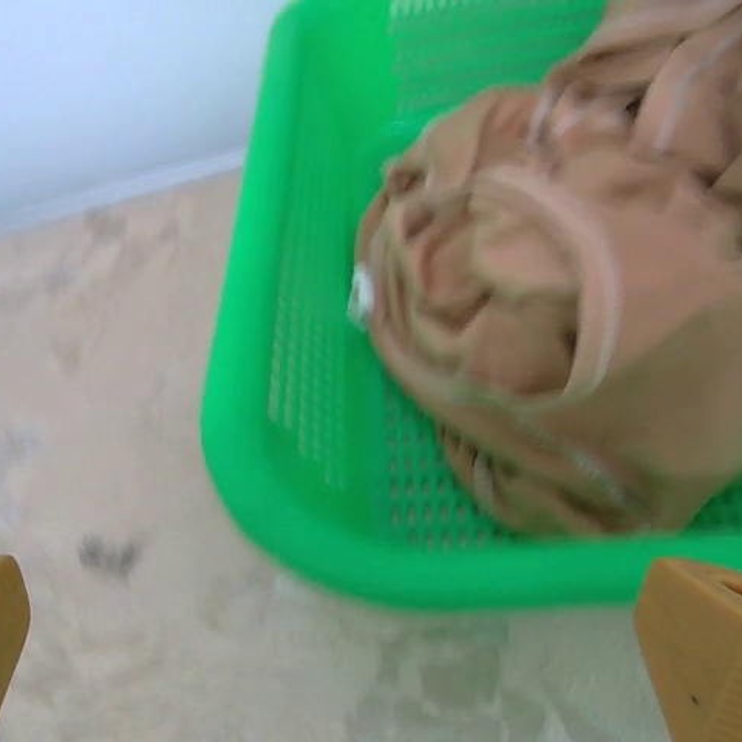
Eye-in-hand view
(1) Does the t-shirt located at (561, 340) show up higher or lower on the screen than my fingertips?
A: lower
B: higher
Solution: B
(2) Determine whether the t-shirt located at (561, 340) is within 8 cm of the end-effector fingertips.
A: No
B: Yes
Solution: A
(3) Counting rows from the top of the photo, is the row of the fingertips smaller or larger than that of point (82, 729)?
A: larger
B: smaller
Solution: B
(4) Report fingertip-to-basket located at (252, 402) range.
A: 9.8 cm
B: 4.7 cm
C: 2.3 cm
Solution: A
